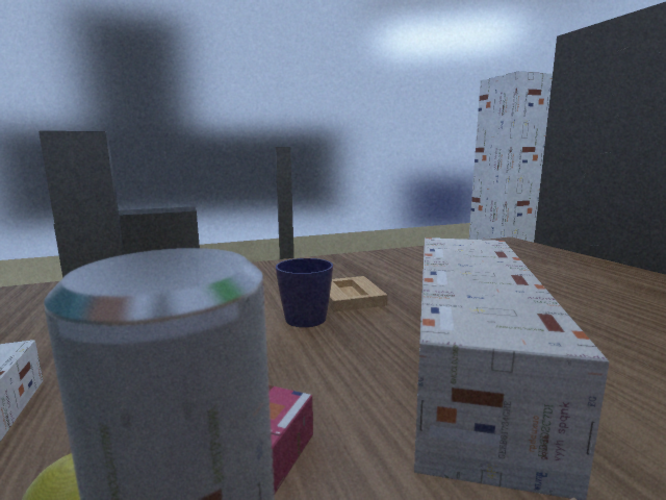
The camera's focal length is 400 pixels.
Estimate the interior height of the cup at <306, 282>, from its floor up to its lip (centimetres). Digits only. 4.9
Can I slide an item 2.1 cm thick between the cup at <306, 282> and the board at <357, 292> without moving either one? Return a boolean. false
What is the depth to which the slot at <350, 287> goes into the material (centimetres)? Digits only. 0.9
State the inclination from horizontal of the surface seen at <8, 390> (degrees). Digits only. 90
